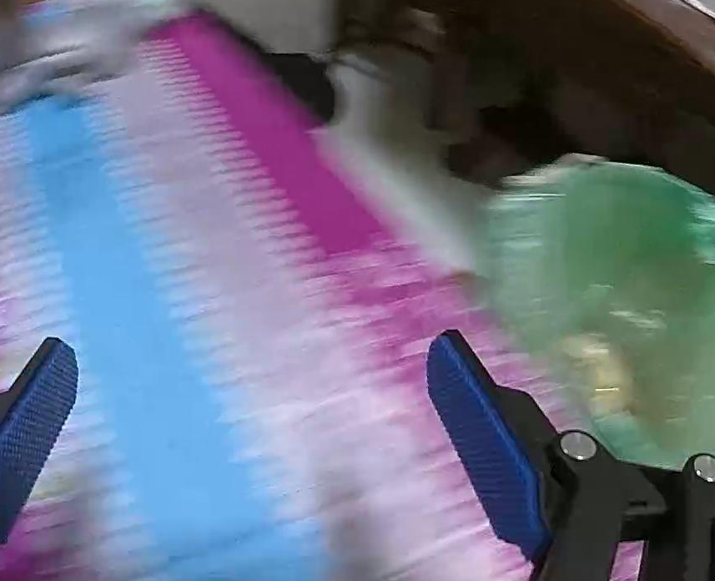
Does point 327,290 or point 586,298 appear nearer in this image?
point 327,290

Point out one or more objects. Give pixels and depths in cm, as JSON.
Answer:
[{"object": "striped tablecloth", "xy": [117, 247], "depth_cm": 22.8}]

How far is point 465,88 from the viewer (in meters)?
1.676

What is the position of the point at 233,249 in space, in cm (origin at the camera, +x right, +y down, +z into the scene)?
(-6.0, -2.0, 24.2)

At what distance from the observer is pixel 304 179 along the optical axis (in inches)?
10.98

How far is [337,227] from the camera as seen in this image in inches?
10.37

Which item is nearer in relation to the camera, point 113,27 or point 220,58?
point 113,27

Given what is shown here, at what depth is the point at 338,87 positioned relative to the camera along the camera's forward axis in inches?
62.00

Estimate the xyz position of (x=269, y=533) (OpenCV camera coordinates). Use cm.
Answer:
(-2.8, 9.0, 17.2)

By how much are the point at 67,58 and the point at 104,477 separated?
260 millimetres

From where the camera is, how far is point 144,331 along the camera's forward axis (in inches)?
8.15

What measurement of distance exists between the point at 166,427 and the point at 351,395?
0.076 meters

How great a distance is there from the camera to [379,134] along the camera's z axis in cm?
146.5

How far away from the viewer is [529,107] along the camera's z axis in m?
1.275

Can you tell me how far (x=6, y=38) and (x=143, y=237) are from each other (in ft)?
0.608

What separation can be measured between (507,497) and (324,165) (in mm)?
238

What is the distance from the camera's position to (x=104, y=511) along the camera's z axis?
161 mm

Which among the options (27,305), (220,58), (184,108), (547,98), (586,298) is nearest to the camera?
(27,305)
